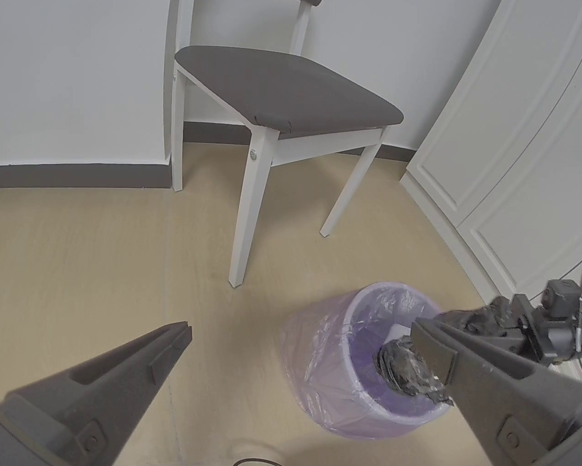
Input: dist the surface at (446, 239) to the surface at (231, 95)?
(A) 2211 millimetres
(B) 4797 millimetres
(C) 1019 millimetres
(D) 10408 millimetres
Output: (C) 1019 millimetres
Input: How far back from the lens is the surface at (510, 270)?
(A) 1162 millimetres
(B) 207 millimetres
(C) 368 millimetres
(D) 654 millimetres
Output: (D) 654 millimetres
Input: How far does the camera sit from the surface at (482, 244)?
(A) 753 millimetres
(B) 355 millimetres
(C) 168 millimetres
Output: (A) 753 millimetres
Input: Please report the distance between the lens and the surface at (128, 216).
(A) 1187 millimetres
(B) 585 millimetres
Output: (B) 585 millimetres
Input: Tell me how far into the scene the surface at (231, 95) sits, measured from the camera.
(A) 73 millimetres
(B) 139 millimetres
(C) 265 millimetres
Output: (C) 265 millimetres
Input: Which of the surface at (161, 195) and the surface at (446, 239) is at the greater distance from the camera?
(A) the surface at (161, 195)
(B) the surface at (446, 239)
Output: (B) the surface at (446, 239)
